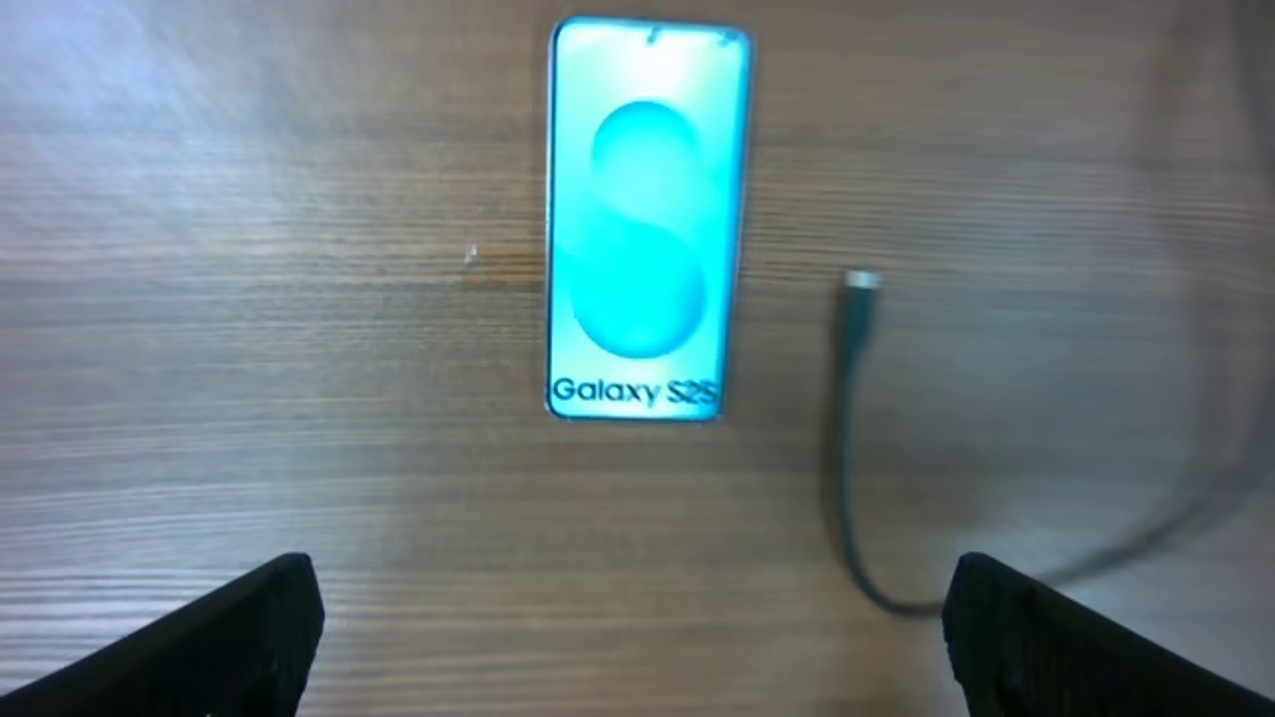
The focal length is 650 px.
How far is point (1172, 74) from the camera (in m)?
0.253
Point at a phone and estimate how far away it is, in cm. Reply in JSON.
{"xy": [648, 78], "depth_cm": 22.8}
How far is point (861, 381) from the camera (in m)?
0.272
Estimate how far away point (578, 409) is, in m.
0.256
